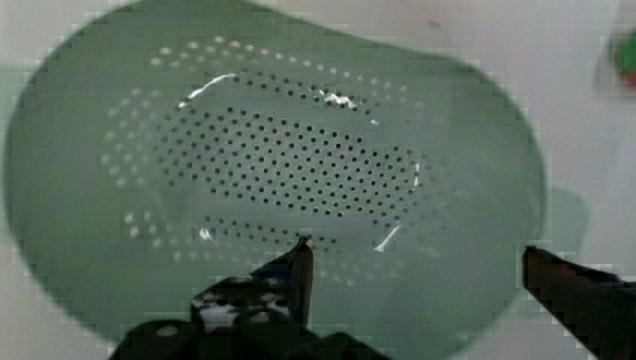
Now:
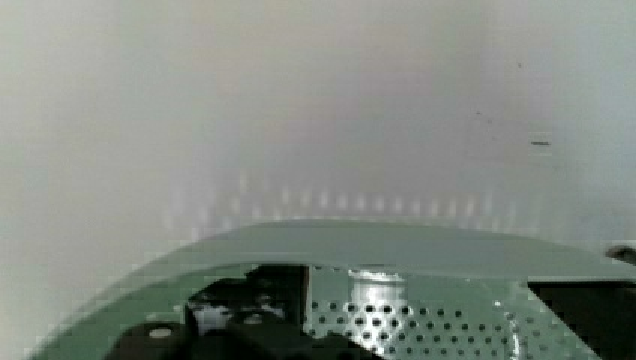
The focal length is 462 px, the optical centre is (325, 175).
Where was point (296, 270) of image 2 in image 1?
on the gripper
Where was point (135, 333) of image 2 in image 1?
on the gripper
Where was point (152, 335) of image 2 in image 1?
on the gripper
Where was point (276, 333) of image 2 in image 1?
on the gripper
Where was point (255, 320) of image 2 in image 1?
on the gripper
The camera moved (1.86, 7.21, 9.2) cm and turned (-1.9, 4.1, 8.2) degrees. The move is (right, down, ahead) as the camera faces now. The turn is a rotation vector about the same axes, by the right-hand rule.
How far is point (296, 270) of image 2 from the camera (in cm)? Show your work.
Match in image 1: it moves with the camera, so can't triangulate
Depth ≈ 13.3 cm
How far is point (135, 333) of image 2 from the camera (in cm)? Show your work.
Match in image 1: it moves with the camera, so can't triangulate
Depth ≈ 9.7 cm
